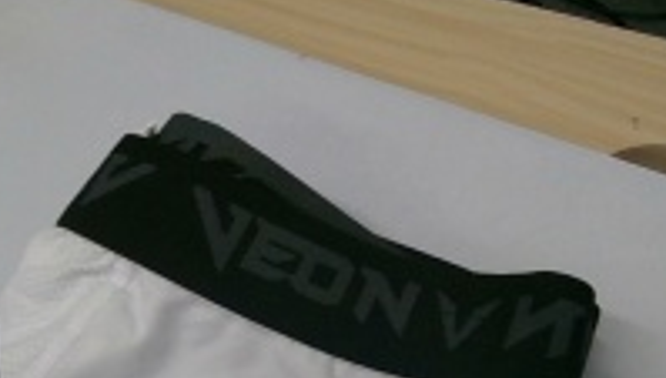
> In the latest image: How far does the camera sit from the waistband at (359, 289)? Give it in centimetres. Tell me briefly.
19.9 cm from the camera.
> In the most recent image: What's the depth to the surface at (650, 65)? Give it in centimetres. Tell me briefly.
31.8 cm from the camera.
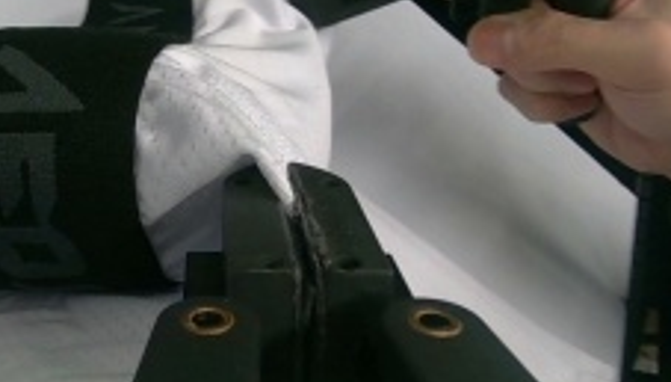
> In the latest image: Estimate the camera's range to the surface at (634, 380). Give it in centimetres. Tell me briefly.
Close to 33.9 cm.
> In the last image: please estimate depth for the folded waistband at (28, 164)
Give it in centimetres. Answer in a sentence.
Its depth is about 11.7 cm.
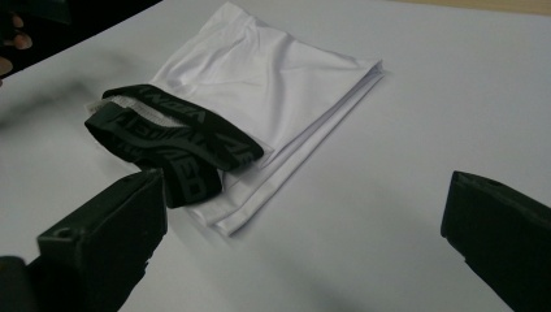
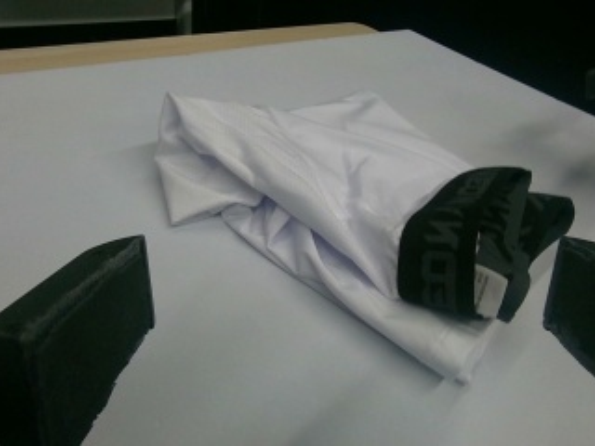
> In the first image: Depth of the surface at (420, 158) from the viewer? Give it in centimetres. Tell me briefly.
Close to 26.5 cm.
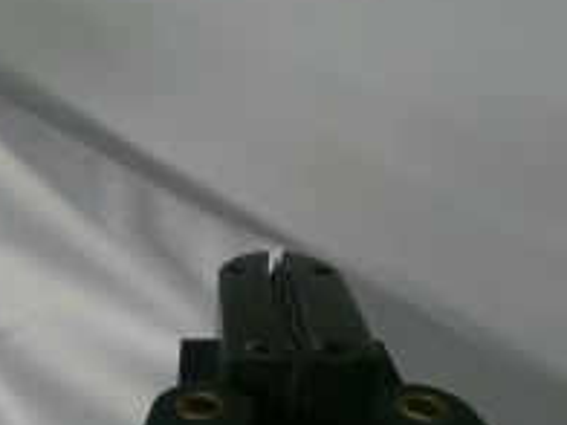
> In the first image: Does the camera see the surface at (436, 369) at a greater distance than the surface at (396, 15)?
Nope.
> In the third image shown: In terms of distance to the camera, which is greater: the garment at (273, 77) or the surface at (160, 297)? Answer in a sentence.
That would be the garment at (273, 77).
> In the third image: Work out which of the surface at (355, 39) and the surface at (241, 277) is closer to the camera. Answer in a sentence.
The surface at (241, 277) is closest.
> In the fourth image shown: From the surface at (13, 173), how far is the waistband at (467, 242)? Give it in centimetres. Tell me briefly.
About 24.9 cm apart.
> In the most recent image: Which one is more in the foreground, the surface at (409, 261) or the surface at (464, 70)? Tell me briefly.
The surface at (409, 261), I think.
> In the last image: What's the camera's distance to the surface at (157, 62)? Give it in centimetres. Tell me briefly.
Estimated at 21.7 cm.
